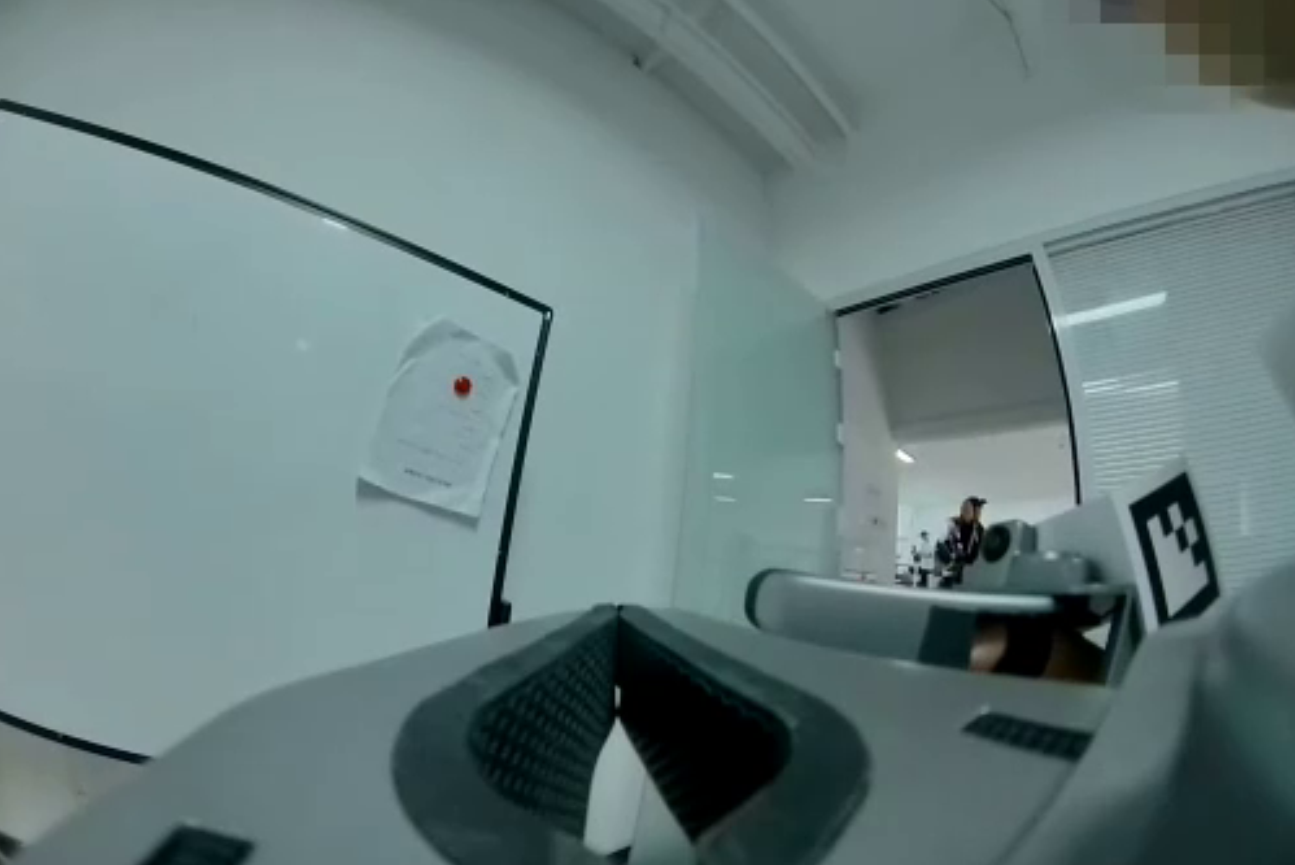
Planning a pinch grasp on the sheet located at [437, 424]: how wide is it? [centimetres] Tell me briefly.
Best guess: 20.1 centimetres.

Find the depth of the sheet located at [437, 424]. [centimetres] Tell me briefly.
Around 60.1 centimetres.

